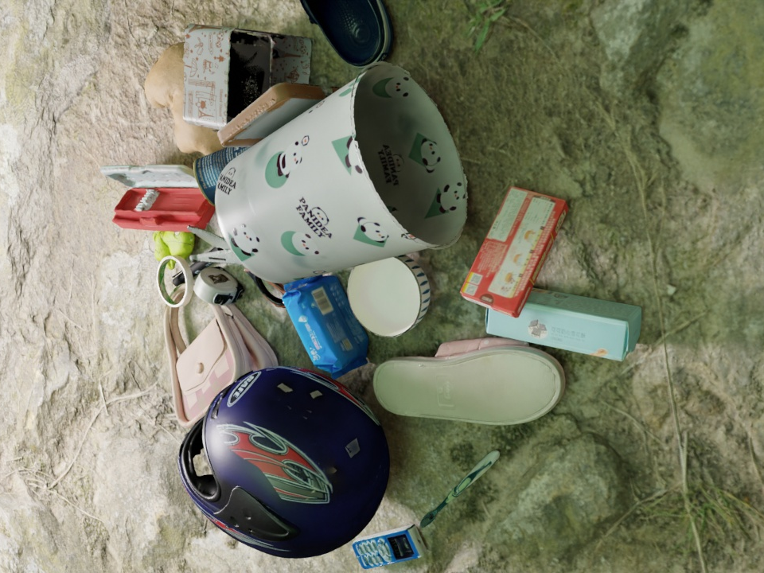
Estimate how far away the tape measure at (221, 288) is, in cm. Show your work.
Endpoints: (193, 287), (243, 287)
Physical span: about 8.1 cm
Span in the image = 243 - 193 = 50 px
Focal length: about 730 px
Depth = focal length * physical span / span in the image = 730 * 8.1 / 50 = 118.3 cm
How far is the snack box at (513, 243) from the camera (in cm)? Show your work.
Endpoints: (540, 193), (488, 307)
Physical span: about 15.2 cm
Span in the image = sqrt((540 - 488)^2 + (307 - 193)^2) = 125 px
Depth = focal length * physical span / span in the image = 730 * 15.2 / 125 = 88.8 cm
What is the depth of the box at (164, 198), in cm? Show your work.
Endpoints: (114, 209), (214, 209)
Physical span: about 16.1 cm
Span in the image = 214 - 114 = 100 px
Depth = focal length * physical span / span in the image = 730 * 16.1 / 100 = 117.5 cm
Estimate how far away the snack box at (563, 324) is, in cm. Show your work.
Endpoints: (487, 309), (639, 336)
Physical span: about 18.8 cm
Span in the image = sqrt((639 - 487)^2 + (336 - 309)^2) = 154 px
Depth = focal length * physical span / span in the image = 730 * 18.8 / 154 = 89.1 cm
